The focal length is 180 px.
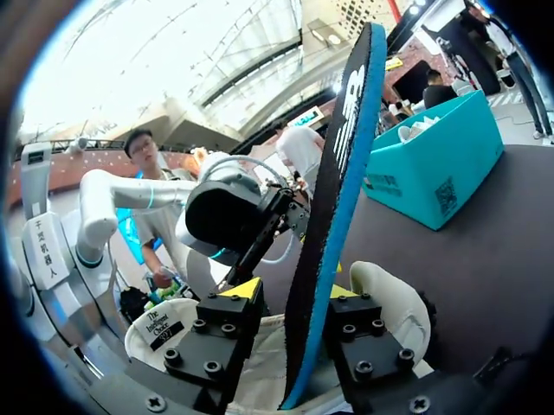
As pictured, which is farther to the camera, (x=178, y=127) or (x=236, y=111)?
(x=236, y=111)

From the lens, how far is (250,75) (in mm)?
4798

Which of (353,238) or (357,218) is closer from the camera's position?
(353,238)

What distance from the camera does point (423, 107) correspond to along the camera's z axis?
1.708m

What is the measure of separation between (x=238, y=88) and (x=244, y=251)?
672.6 centimetres

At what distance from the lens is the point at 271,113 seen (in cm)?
662.9

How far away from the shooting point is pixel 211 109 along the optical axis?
527.6 cm

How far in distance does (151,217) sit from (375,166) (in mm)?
970

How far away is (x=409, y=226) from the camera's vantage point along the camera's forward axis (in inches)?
10.88

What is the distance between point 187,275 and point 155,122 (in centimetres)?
527.9

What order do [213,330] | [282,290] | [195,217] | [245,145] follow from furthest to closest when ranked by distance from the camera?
1. [245,145]
2. [282,290]
3. [195,217]
4. [213,330]

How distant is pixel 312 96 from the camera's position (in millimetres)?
6472

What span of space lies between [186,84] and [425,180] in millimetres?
6147

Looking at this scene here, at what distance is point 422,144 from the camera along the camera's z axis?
0.181 m

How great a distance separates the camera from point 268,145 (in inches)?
282.41

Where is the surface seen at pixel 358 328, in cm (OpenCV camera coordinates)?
(3.1, 5.2, 6.5)

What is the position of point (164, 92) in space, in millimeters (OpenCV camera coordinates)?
(-3593, -3481, 3443)

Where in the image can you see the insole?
(342, 156)
